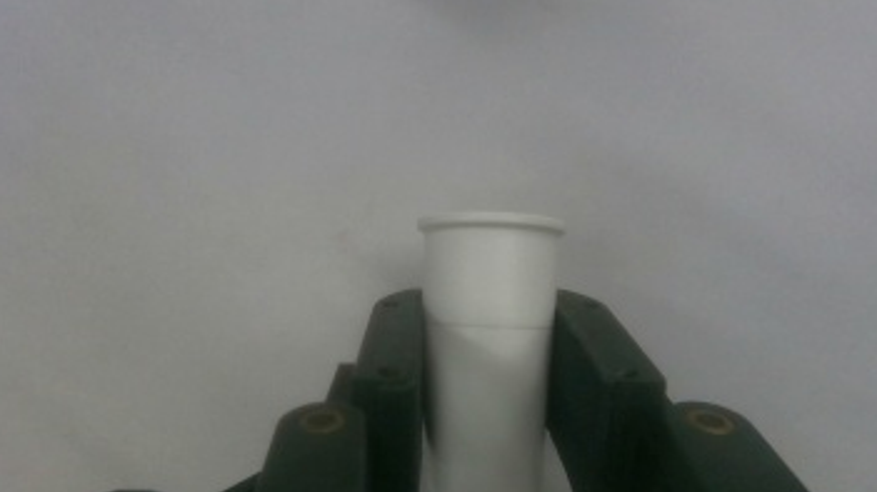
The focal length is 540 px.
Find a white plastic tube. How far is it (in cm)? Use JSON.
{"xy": [490, 250], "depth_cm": 7.6}
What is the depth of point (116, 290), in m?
0.125
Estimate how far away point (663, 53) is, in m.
0.133
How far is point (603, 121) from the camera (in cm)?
13.0
